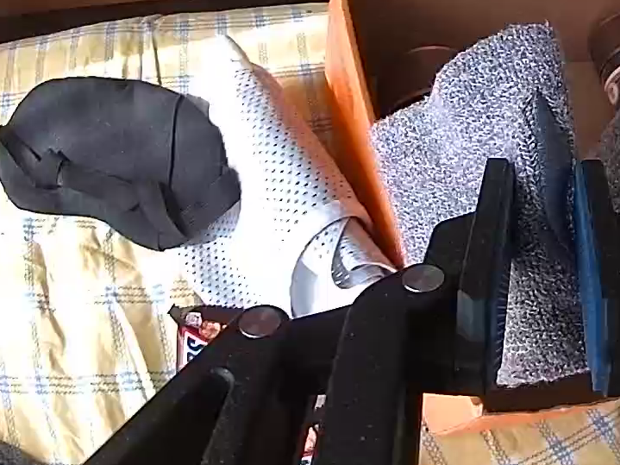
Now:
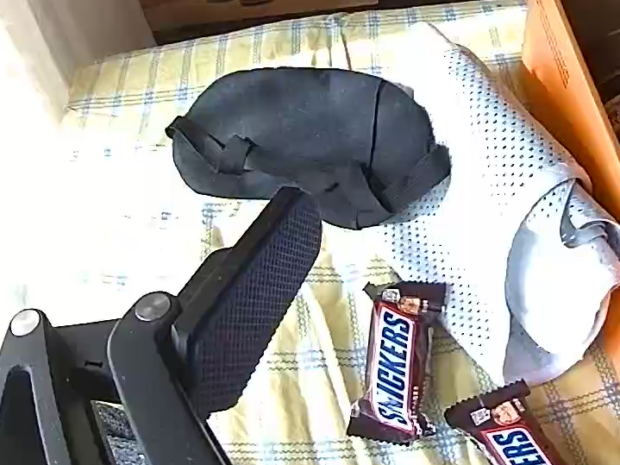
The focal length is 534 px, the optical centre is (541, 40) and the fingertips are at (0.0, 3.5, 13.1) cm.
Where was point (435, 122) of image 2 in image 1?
[226, 144]
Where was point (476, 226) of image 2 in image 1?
[262, 255]
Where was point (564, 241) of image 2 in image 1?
[337, 282]
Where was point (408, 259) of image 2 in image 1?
[207, 282]
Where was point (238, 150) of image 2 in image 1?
[52, 164]
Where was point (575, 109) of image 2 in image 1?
[359, 137]
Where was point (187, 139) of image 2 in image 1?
[8, 150]
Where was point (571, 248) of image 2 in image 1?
[344, 288]
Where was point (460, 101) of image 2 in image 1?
[246, 127]
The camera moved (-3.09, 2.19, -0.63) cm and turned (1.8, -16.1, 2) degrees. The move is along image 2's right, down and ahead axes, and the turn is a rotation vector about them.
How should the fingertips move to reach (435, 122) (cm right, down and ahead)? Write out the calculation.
In image 1: (226, 144)
Lens distortion: too large to triangulate
Depth ≈ 26.9 cm
Right of the camera ≈ -5.5 cm
Down from the camera ≈ 4.2 cm
Offset = (right, down, depth) − fingertips = (-5.5, 4.2, 26.9) − (0.0, 3.5, 13.1) = (-5.5, 0.7, 13.8) cm
Would the fingertips close on that exact spot? no
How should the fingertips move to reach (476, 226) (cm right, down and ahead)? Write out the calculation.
In image 1: (262, 255)
Lens distortion: too large to triangulate
Depth ≈ 22.6 cm
Right of the camera ≈ -2.9 cm
Down from the camera ≈ 8.3 cm
Offset = (right, down, depth) − fingertips = (-2.9, 8.3, 22.6) − (0.0, 3.5, 13.1) = (-2.9, 4.8, 9.5) cm
Would the fingertips close on that exact spot? no
